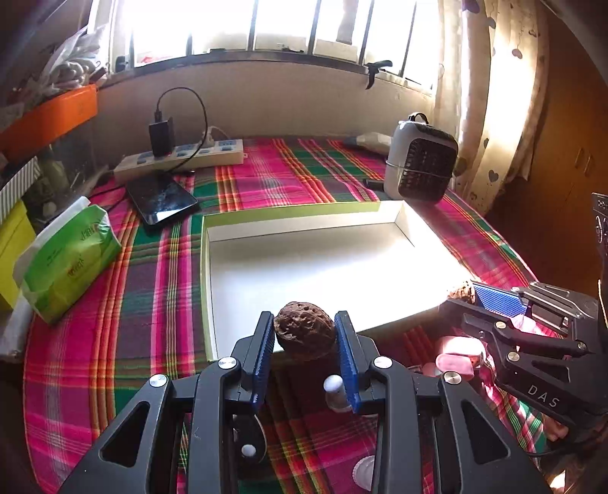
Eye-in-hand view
Query: Need to know the nearer one: the spot at pixel (270, 403) or the brown walnut seen at (304, 334).
Options: the spot at pixel (270, 403) | the brown walnut seen at (304, 334)
Result: the brown walnut seen at (304, 334)
Query: Can you tell if the small white bottle seen at (334, 391) is more than 6 cm away from the camera?
Options: No | Yes
Result: Yes
Query: How far is the phone seen at (163, 201) from where the picture was taken?
Options: 15.5 cm | 26.6 cm | 9.1 cm
Result: 26.6 cm
Query: How distant is the brown walnut seen at (304, 334) from the white box lid seen at (304, 266)?
Options: 12.6 cm | 8.9 cm | 6.2 cm
Result: 12.6 cm
Query: Let me know the depth of the power strip seen at (179, 158).
Options: 16.4 cm | 8.0 cm | 33.8 cm
Result: 33.8 cm
Query: Let me know whether the white box lid seen at (304, 266) is farther from the camera than 56 cm.
Options: Yes | No
Result: No
Query: What is the Euclidean distance between the phone seen at (163, 201) and the power strip seen at (179, 158)?
Options: 12.5 cm | 44.8 cm | 23.7 cm
Result: 12.5 cm
Query: depth of the spot at pixel (433, 152) relative to the spot at pixel (284, 256), how much more
Options: 8.1 cm | 5.0 cm
Result: 5.0 cm
